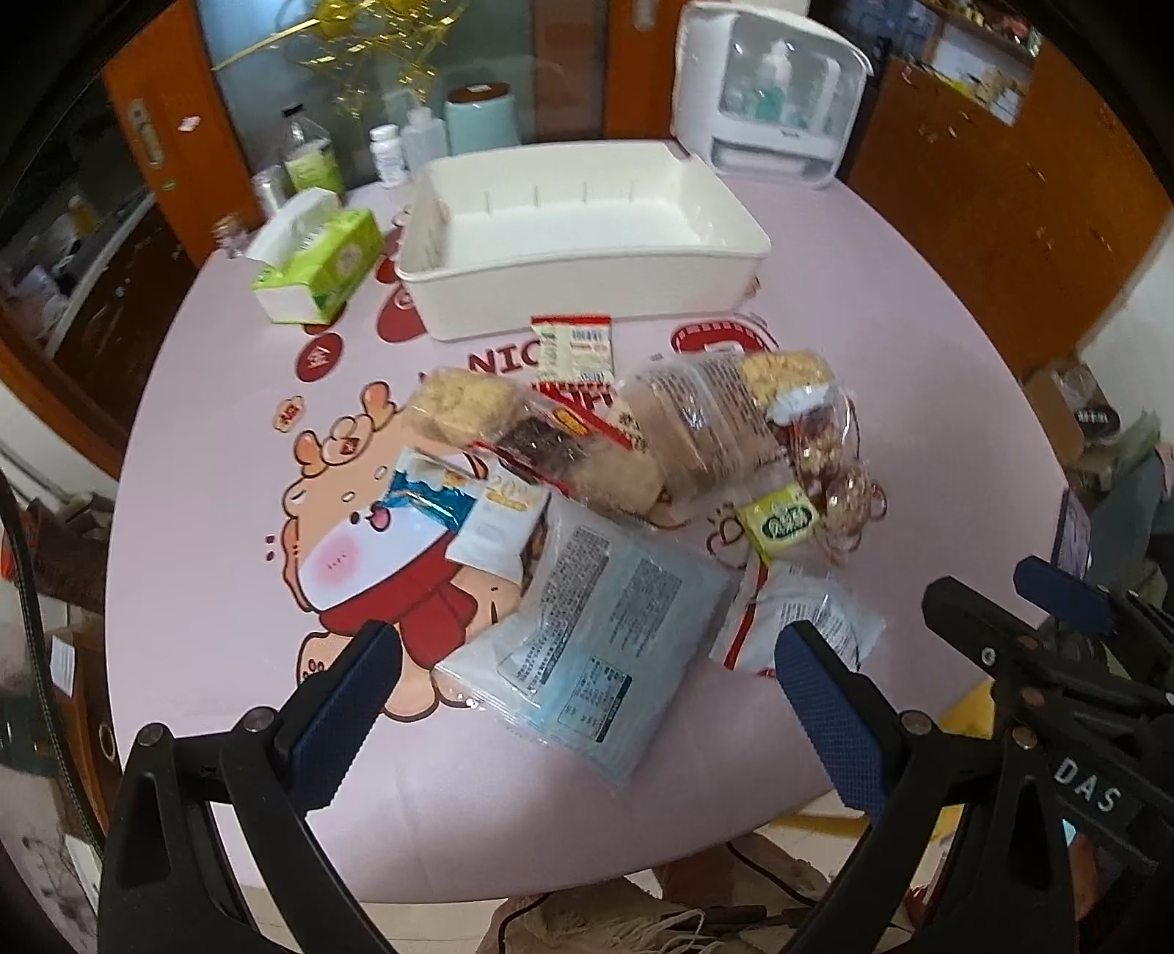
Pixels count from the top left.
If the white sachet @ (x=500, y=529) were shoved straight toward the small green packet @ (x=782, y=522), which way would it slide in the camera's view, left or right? right
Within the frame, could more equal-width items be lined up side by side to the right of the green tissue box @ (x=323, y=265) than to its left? yes
